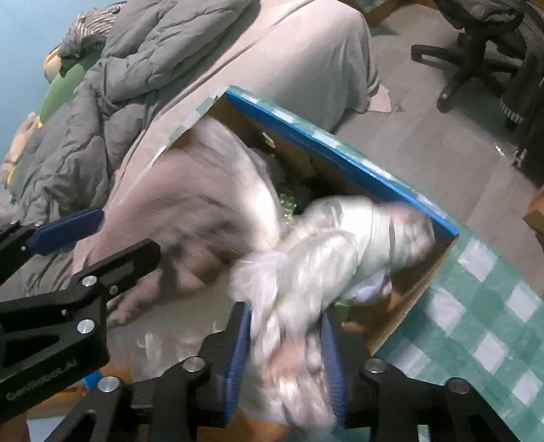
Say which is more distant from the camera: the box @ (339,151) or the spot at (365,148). the spot at (365,148)
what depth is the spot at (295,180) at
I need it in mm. about 299 mm
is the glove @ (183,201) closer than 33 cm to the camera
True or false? true
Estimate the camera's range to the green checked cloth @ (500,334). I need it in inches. about 7.4 in
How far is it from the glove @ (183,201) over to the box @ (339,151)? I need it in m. about 0.106 m
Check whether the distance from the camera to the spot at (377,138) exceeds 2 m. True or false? false
